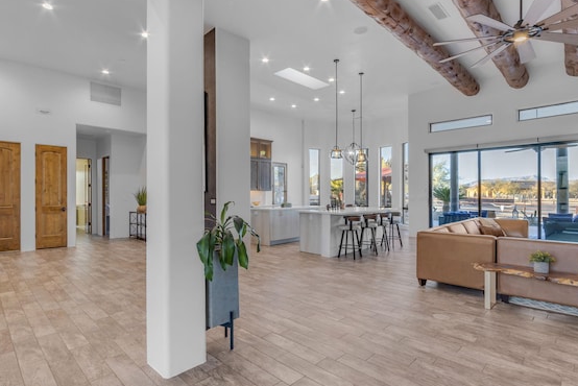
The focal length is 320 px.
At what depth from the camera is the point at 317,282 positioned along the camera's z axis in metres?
4.86

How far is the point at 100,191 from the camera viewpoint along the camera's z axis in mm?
9775

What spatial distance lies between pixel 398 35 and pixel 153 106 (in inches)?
166

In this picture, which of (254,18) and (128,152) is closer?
(254,18)

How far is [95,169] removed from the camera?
10.2 metres

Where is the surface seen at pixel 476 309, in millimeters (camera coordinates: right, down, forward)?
(2173, 1354, 3851)

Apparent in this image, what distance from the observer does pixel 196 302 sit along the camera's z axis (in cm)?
248

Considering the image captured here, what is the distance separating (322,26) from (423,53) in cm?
184

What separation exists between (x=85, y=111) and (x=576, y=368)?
957cm

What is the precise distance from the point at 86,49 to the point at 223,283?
19.8 feet

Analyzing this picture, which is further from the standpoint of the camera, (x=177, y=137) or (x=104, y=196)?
(x=104, y=196)

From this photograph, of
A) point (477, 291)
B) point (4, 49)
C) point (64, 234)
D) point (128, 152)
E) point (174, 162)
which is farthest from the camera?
point (128, 152)

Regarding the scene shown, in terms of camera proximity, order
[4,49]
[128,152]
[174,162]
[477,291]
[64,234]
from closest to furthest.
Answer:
[174,162] < [477,291] < [4,49] < [64,234] < [128,152]

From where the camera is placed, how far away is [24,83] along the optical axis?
22.5 ft

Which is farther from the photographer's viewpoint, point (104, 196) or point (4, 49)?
point (104, 196)

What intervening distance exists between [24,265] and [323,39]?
679 cm

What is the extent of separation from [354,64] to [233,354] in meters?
6.21

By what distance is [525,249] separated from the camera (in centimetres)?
401

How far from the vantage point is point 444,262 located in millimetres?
4508

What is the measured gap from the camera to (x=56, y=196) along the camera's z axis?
7.47m

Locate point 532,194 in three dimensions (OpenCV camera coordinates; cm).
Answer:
(576, 3, 787)

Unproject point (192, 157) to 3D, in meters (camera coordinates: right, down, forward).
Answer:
(-0.75, -0.28, 2.45)

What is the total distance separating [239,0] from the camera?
14.9ft
